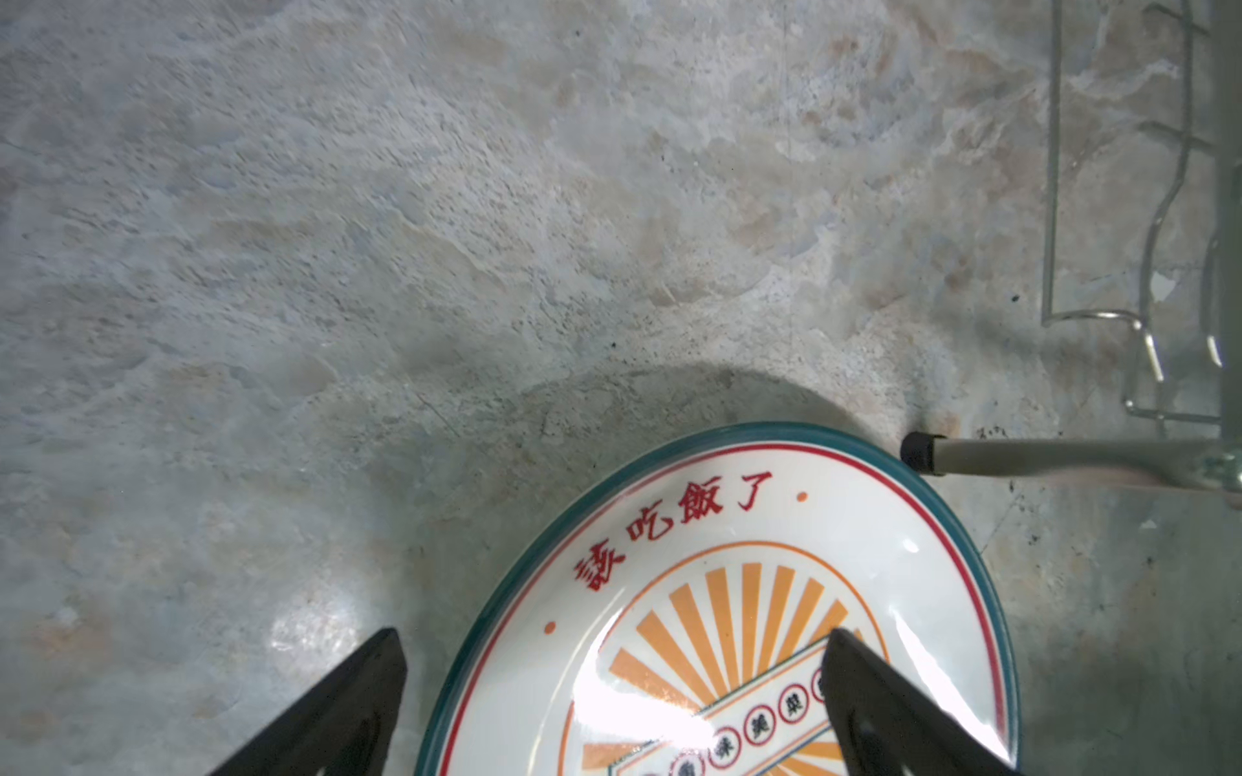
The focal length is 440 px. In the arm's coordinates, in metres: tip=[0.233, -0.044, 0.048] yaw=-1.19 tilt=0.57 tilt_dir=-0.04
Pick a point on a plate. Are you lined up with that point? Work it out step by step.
Plate: at (640, 653)
Going straight down, the gripper lands at: (583, 602)
Error right in the image: about 0.019 m
Error up in the image: about -0.019 m
Image right, in the arm's axes = (cos(yaw), sin(yaw)) = (cos(-1.19), sin(-1.19)) = (0.372, -0.928)
Image up, in the arm's axes = (-sin(yaw), cos(yaw)) = (0.928, 0.372)
Move = error right * image right + error up * image up = 0.019 * (0.372, -0.928) + (-0.019) * (0.928, 0.372) = (-0.011, -0.025) m
Goal = tip + move = (0.233, -0.044) + (-0.011, -0.025) = (0.222, -0.069) m
Distance to move = sqrt((-0.011)^2 + (-0.025)^2) = 0.027 m
Lined up (within 0.02 m)? 0.027 >= 0.02, so no
